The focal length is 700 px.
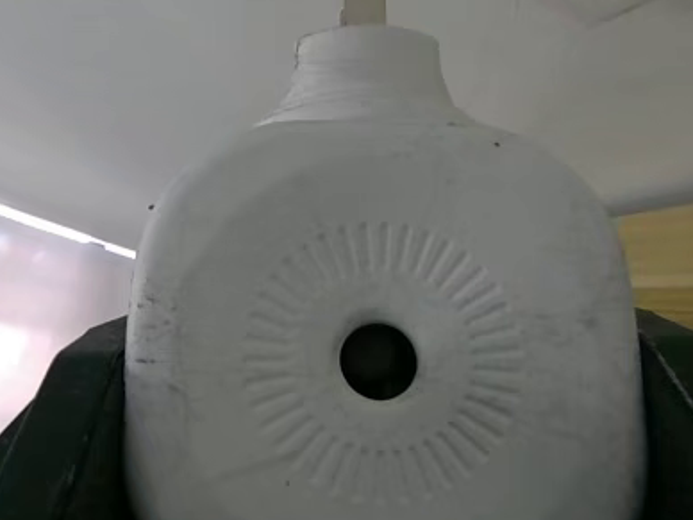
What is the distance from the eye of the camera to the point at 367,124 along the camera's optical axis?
77 mm

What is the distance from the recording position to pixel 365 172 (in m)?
0.075

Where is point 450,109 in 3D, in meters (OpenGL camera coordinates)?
(0.013, 0.019, -0.088)

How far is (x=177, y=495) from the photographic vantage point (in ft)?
0.232

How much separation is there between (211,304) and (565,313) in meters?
0.037

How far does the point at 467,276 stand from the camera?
0.251ft

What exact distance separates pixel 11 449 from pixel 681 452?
0.212 ft

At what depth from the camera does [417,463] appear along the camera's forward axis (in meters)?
0.074

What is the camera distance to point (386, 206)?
76mm

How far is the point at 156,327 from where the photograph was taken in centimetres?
7.3

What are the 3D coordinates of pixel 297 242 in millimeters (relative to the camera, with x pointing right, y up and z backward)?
(-5, 2, -75)

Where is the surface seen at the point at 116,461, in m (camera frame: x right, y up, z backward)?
(-0.024, -0.021, -0.072)

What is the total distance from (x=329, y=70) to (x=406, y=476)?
5.2 cm

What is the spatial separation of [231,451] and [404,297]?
0.95 inches

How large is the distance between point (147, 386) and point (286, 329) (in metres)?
0.016

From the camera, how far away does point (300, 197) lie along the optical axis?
2.94 inches

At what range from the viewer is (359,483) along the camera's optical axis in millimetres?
73
